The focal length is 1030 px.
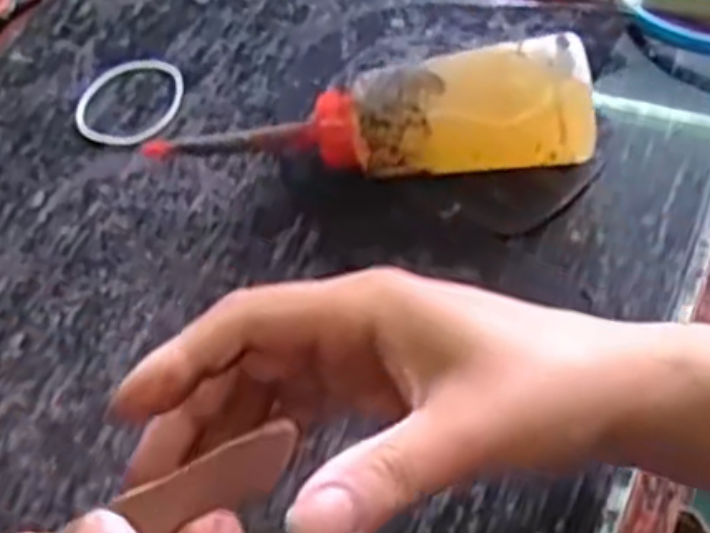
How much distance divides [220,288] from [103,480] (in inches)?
3.53

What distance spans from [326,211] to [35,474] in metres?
0.15

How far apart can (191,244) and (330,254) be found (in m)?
0.06

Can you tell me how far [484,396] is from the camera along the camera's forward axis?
0.27 meters

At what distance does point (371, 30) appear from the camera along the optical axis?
0.51 metres

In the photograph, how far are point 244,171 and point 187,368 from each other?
0.19m

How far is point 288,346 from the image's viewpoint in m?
0.30

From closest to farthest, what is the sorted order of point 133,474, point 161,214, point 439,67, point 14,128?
point 133,474 → point 439,67 → point 161,214 → point 14,128

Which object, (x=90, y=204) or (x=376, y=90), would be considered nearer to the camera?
(x=376, y=90)

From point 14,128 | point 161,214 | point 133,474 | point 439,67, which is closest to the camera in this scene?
point 133,474

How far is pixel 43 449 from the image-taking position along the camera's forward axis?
400mm

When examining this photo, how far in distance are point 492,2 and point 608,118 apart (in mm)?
100

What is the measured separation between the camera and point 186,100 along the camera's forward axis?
503mm

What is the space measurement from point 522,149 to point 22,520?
9.17 inches

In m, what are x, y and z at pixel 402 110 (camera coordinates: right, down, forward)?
(0.019, -0.063, 0.413)

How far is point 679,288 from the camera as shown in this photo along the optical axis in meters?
0.40

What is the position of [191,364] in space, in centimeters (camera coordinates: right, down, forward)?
(-4.5, 2.7, 29.5)

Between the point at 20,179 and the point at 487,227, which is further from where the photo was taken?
the point at 20,179

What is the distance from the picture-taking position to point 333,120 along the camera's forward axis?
0.43 m

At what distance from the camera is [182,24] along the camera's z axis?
21.21 inches

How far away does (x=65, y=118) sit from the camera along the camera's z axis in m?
0.51

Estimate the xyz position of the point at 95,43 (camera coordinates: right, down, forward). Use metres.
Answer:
(-0.130, -0.113, 0.537)

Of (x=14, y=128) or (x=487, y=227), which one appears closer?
(x=487, y=227)
